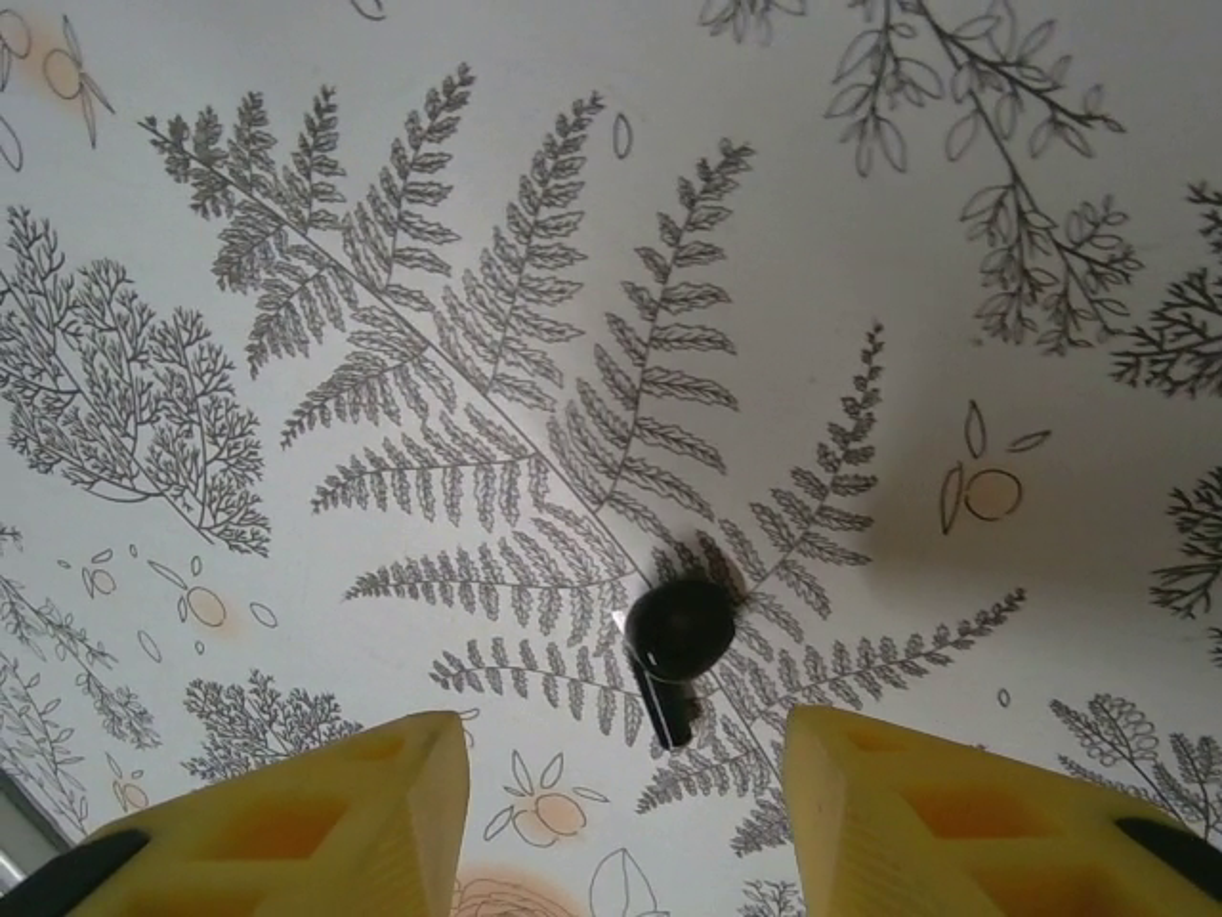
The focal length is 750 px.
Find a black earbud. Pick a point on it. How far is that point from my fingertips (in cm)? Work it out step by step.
Where the fingertips would meet: at (626, 742), depth ≈ 9.3 cm
Black earbud: at (680, 625), depth ≈ 11.3 cm
Ahead = object depth - fingertip depth = 11.3 - 9.3 = 2.0 cm
Right of the fingertips ≈ 0.9 cm
Down from the fingertips ≈ -1.0 cm
Distance = √(ahead² + right² + down²) = √(2.0² + 0.9² + (-1.0)²) = 2.4 cm
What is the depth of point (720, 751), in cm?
12.9
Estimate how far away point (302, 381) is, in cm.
12.2
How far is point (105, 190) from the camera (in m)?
0.119
